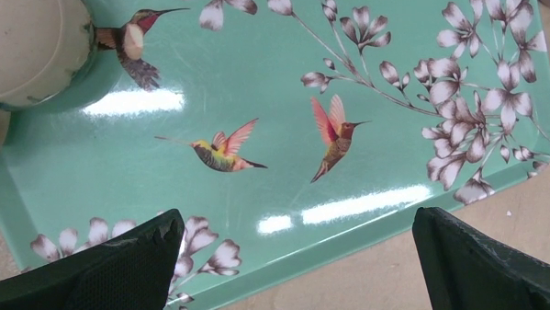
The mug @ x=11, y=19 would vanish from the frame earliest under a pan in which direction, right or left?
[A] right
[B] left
[A] right
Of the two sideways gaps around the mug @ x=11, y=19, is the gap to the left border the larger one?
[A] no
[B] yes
[A] no
